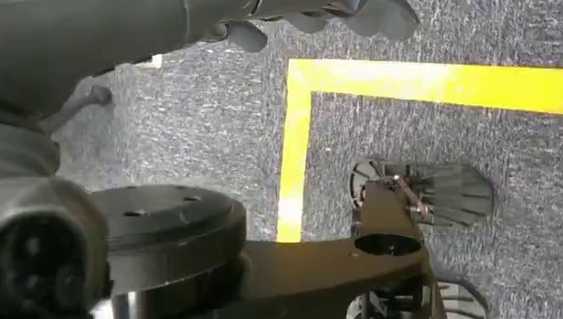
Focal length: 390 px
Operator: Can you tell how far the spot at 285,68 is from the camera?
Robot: about 0.738 m
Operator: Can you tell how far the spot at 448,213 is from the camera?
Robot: about 0.548 m
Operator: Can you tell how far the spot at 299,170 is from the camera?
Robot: about 0.746 m
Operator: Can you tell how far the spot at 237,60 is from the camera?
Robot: about 0.819 m
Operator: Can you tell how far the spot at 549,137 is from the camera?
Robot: about 0.464 m
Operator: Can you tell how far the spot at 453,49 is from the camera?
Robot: about 0.533 m
